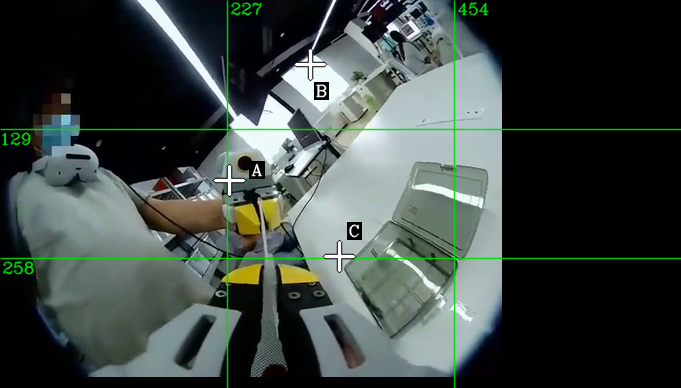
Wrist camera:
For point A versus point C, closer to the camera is point A.
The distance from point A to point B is 520.9 centimetres.
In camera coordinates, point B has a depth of 365.2 centimetres.
